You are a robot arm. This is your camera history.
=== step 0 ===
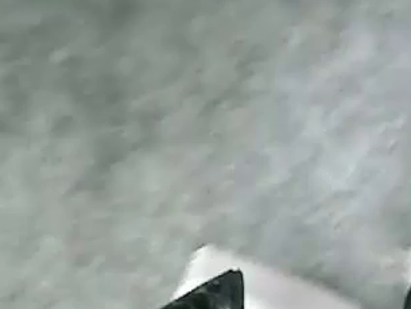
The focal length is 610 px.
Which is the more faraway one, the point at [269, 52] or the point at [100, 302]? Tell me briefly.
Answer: Probably the point at [100, 302].
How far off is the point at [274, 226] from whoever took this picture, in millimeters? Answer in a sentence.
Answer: The point at [274, 226] sits about 163 mm away.
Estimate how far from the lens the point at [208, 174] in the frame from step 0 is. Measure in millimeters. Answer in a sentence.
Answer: It's roughly 160 mm from the lens.
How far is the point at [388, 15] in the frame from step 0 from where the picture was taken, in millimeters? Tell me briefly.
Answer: Close to 138 mm.
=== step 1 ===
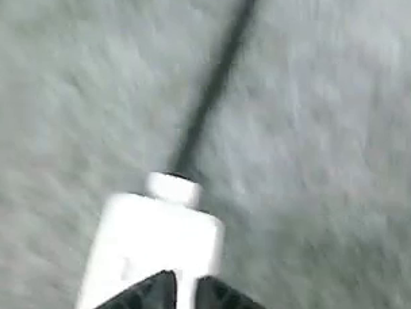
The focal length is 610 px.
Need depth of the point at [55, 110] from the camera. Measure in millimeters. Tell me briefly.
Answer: About 168 mm from the camera.
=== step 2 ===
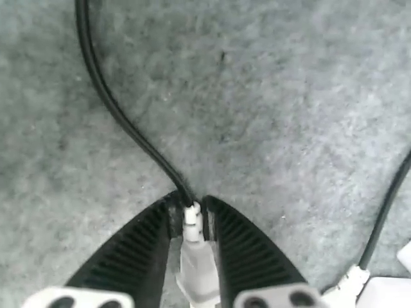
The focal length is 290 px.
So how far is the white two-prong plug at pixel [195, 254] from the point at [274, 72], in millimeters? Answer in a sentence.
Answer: The distance is about 77 mm.
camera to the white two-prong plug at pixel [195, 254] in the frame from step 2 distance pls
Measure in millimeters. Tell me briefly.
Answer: Looks like 116 mm.
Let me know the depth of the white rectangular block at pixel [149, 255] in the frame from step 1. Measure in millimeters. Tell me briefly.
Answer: About 164 mm from the camera.
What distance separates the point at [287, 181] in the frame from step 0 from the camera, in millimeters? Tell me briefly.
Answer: Approximately 157 mm.
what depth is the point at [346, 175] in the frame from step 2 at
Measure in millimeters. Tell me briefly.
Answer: About 129 mm from the camera.
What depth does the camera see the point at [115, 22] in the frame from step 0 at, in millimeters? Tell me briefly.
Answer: Approximately 149 mm.
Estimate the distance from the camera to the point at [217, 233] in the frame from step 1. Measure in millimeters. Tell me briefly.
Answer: Looks like 168 mm.
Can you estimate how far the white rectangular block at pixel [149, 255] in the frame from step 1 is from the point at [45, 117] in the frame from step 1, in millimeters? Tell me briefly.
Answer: Somewhere around 47 mm.
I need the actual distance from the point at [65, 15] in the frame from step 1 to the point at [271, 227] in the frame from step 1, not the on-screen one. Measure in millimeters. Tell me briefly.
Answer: approx 80 mm
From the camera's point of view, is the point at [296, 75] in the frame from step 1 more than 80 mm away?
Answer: yes
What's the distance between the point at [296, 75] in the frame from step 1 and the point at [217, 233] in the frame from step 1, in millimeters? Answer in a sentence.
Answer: They're about 49 mm apart.
